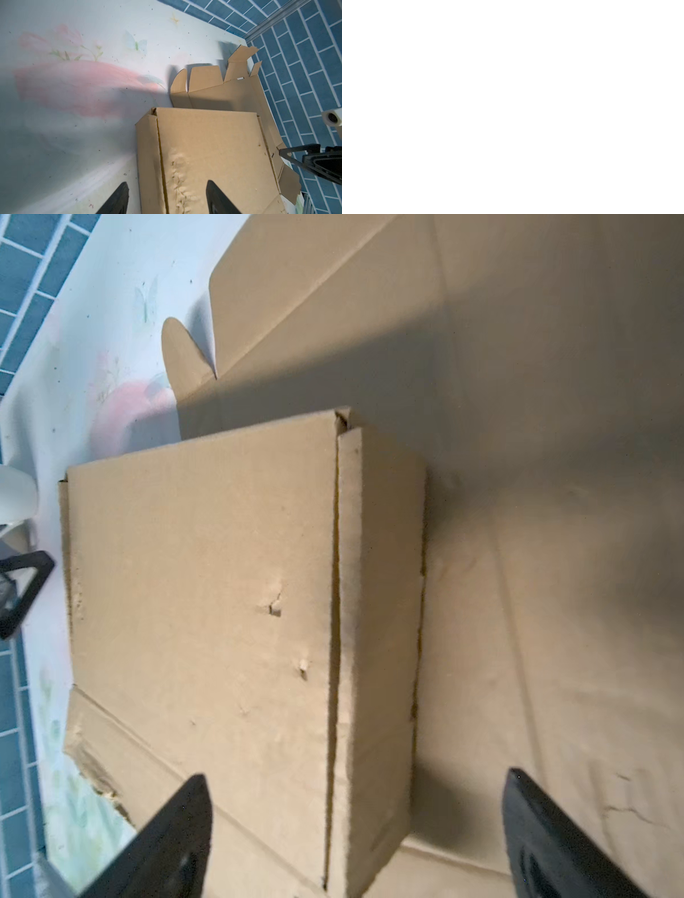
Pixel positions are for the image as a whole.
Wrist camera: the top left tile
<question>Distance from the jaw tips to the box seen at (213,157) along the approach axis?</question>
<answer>62 mm.</answer>
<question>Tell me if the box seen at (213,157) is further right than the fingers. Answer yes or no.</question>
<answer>Yes.</answer>
